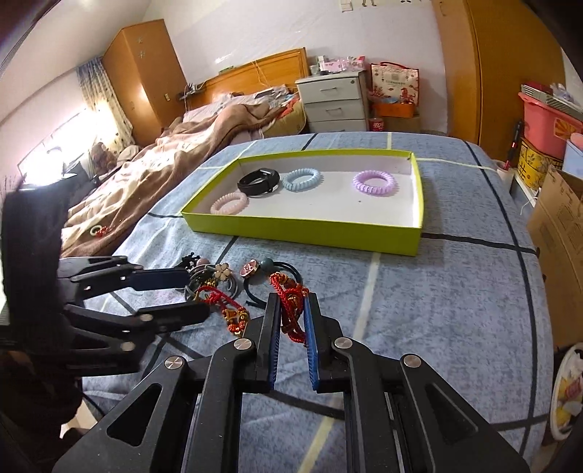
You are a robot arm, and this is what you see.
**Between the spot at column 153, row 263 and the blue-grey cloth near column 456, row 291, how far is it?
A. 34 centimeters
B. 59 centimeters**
A.

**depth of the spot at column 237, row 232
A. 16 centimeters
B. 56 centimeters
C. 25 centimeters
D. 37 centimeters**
C.

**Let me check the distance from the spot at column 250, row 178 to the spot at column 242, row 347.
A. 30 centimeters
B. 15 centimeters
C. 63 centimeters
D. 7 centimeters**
A.

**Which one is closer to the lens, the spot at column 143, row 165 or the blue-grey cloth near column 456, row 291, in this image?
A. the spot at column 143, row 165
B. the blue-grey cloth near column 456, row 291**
B.

